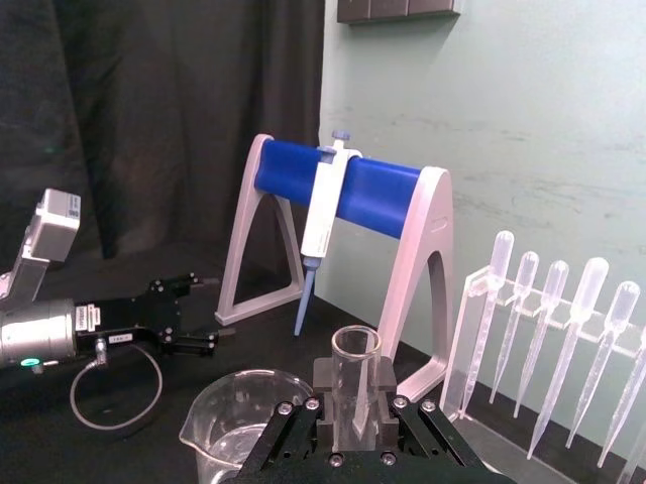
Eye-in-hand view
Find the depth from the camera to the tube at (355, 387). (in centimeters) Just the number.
13.8
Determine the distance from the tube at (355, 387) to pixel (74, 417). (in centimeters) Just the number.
41.5
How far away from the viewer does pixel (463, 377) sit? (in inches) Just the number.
15.9
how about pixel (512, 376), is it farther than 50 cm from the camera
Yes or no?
yes
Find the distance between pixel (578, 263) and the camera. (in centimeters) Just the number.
65.9
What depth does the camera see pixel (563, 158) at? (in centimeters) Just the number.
63.7
